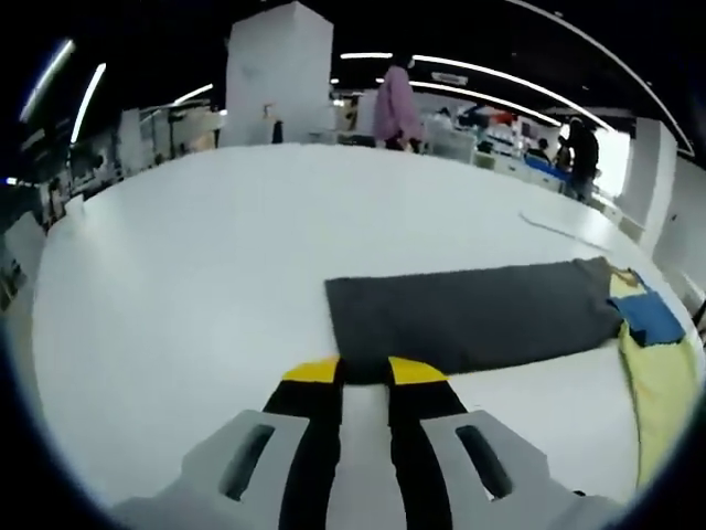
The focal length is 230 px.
<question>How far off is point (x=195, y=283) from whoever took this picture?
1: 7 in 2: 3 in</question>
<answer>1: 7 in</answer>
<question>Which is farther away in this picture, point (x=329, y=161) or point (x=191, y=290)?
1: point (x=191, y=290) 2: point (x=329, y=161)</question>
<answer>2: point (x=329, y=161)</answer>
<question>Could you check which is nearer to the camera, point (x=188, y=326) or point (x=374, y=125)?
1: point (x=188, y=326) 2: point (x=374, y=125)</question>
<answer>1: point (x=188, y=326)</answer>
<question>What's the distance between point (x=353, y=198) and point (x=374, y=125)?
1: 34 in 2: 64 in 3: 122 in</question>
<answer>2: 64 in</answer>
<question>Compute the depth of point (x=353, y=198) in camera coordinates.
1: 14 in 2: 29 in</question>
<answer>1: 14 in</answer>
